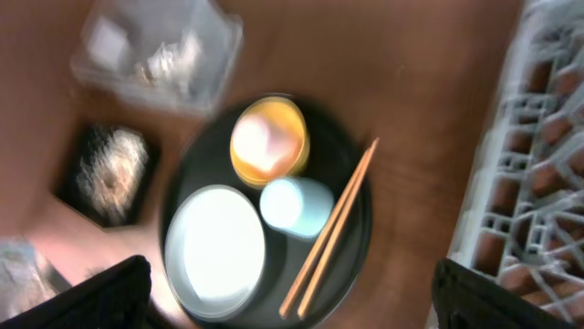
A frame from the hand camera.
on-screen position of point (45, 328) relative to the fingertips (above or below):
below
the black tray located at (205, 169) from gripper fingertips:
44.9 cm
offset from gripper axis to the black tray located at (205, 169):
left: 14.9 cm and down: 15.4 cm
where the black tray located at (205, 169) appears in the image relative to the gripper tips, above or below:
above
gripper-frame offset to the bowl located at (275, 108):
left: 2.3 cm, down: 3.4 cm and forward: 35.2 cm
